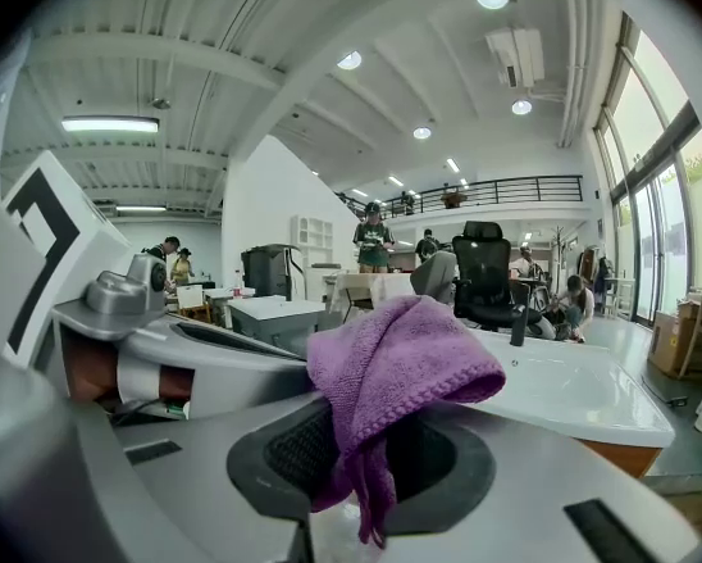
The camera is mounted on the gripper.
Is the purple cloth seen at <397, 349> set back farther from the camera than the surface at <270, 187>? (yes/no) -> No.
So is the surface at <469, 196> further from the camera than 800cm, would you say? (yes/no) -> No.
